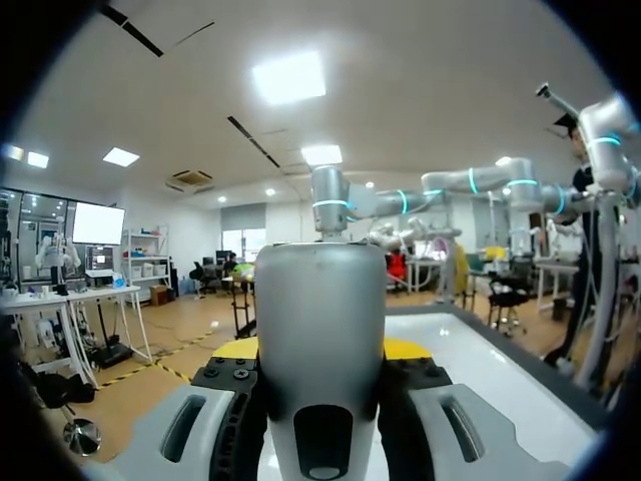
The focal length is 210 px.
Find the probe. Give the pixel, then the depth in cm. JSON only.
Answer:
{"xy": [321, 302], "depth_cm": 6.5}

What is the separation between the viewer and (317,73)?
1390mm

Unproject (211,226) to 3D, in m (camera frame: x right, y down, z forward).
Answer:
(-3.173, -0.584, 5.312)

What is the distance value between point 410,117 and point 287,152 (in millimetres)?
1941

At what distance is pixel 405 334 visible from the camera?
557 mm

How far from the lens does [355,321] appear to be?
6.7 centimetres

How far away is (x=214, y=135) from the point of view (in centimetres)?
227.9

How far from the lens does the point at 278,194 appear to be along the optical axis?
4.938m

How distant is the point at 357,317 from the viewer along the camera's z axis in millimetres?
67

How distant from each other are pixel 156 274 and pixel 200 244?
1.619 metres

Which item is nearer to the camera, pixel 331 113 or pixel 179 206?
pixel 331 113

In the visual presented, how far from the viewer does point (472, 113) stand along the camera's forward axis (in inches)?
69.43

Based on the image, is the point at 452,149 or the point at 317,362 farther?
the point at 452,149

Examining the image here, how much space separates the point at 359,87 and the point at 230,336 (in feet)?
10.412

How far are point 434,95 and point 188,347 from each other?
384.4cm

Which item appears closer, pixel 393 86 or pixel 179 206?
pixel 393 86

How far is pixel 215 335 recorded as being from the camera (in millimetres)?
2254

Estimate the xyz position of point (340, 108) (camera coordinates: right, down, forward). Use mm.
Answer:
(167, -1605, 2068)
